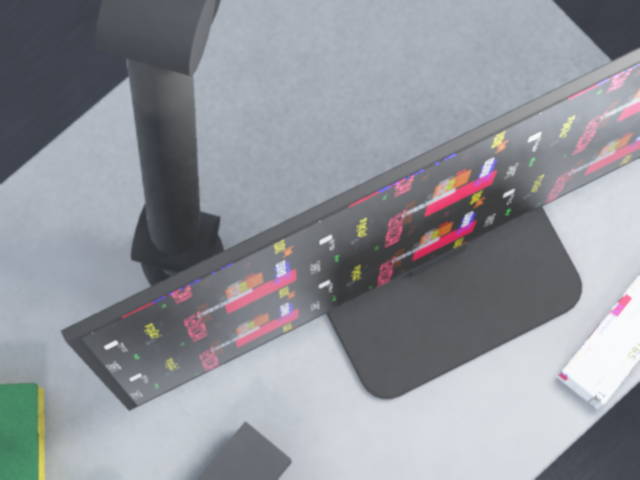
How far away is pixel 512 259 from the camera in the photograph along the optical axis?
155.1 centimetres

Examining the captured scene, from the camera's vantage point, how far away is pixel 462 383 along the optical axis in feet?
5.043

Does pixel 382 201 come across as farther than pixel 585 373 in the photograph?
No

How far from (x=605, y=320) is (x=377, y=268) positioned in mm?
263

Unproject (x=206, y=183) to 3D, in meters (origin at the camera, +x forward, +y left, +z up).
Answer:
(1.576, 0.104, 0.052)

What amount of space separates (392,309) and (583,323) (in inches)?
6.81

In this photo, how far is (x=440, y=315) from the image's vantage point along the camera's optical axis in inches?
60.63

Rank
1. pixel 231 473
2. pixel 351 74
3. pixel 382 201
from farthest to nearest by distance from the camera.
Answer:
pixel 351 74 → pixel 231 473 → pixel 382 201

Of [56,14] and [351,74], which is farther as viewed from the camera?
[56,14]

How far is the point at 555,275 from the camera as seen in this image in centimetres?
154.8

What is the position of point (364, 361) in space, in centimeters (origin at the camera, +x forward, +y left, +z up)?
(153.1, -4.0, -10.8)

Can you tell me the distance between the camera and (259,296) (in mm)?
1226

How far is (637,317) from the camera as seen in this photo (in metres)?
1.511

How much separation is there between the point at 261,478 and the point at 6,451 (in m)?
0.221

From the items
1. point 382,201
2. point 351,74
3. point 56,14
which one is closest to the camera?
point 382,201

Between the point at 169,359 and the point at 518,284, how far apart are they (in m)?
0.392

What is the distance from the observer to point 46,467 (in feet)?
4.988

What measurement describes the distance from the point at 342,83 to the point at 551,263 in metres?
0.255

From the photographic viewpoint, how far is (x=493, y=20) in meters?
1.610

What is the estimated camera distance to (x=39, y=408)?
1.502 m

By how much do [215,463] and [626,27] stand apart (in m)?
1.070

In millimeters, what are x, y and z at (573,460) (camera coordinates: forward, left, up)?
(2176, -321, -279)
